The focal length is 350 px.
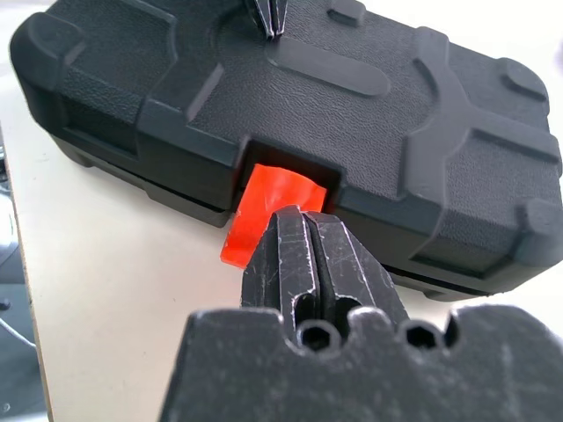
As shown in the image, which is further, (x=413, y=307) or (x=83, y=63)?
(x=413, y=307)

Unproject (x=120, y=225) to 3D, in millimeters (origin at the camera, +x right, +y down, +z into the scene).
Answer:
(-77, 9, 170)

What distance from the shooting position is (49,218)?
0.166 metres

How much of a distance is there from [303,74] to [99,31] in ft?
0.278

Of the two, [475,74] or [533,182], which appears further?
[475,74]

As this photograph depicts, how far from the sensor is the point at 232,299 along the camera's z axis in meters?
0.164

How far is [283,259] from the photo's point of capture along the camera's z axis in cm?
6.9

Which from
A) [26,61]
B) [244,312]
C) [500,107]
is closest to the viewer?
[244,312]

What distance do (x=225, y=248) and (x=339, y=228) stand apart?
2.03 inches

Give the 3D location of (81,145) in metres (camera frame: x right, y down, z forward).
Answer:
(-0.084, -0.026, 0.147)

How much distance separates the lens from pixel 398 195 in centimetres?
12.5

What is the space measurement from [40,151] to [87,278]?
0.076 meters

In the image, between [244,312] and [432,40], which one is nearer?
[244,312]

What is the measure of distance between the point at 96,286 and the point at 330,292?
0.132m

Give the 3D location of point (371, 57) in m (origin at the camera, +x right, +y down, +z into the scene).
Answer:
(0.044, -0.071, 0.165)

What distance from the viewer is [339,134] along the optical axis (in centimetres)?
13.5

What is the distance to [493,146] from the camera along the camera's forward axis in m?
0.148

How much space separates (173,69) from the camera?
0.137 meters

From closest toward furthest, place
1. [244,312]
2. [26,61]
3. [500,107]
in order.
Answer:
[244,312] → [26,61] → [500,107]

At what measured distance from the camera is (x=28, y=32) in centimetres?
13.3

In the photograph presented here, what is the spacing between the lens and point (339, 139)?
0.438 feet

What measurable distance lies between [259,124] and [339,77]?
0.156 ft

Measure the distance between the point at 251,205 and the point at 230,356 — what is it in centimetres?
7.4
